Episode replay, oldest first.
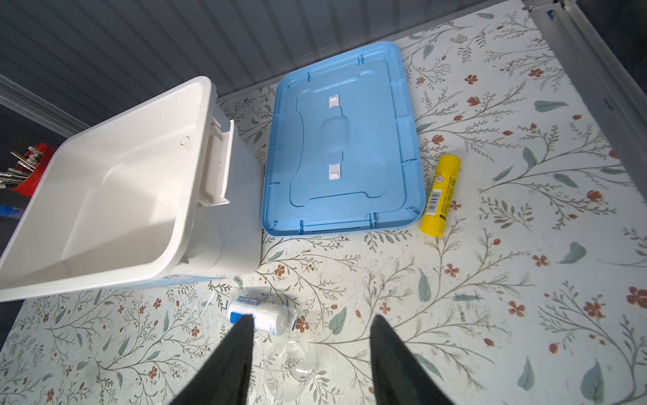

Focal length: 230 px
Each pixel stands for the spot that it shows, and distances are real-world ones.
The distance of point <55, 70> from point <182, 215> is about 68 cm.
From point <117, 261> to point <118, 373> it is 17 cm.
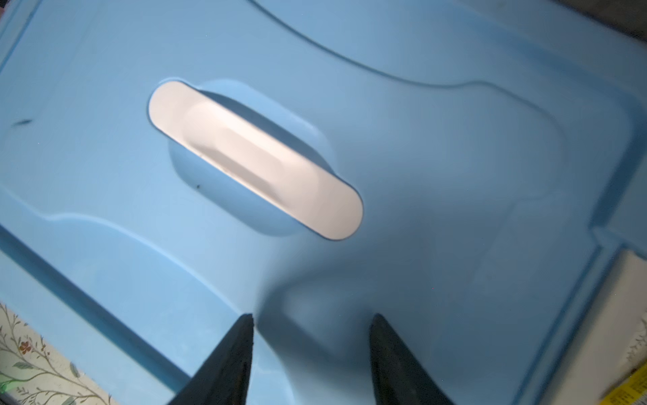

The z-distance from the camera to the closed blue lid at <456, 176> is 10 cm.
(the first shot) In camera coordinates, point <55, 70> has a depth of 55 cm.
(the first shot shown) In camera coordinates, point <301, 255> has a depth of 34 cm.
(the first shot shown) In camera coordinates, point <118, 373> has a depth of 37 cm.
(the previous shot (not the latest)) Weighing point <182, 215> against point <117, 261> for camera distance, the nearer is point <182, 215>.
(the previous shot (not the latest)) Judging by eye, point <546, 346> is 21 cm from the camera.
